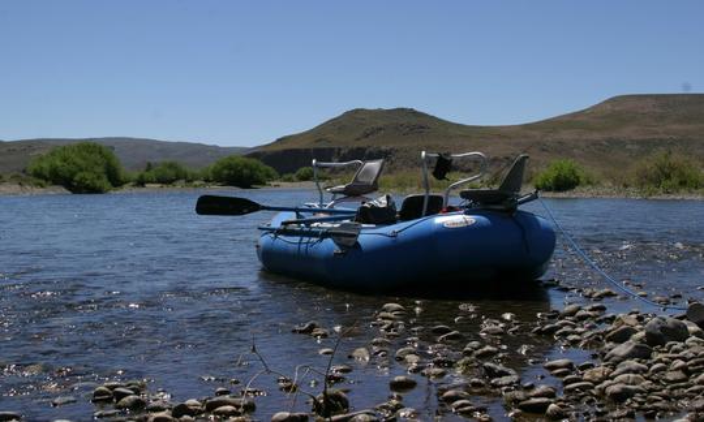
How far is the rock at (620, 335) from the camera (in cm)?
943.8
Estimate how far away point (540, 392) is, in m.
7.277
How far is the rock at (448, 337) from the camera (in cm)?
993.8
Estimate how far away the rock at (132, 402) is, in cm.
741.0
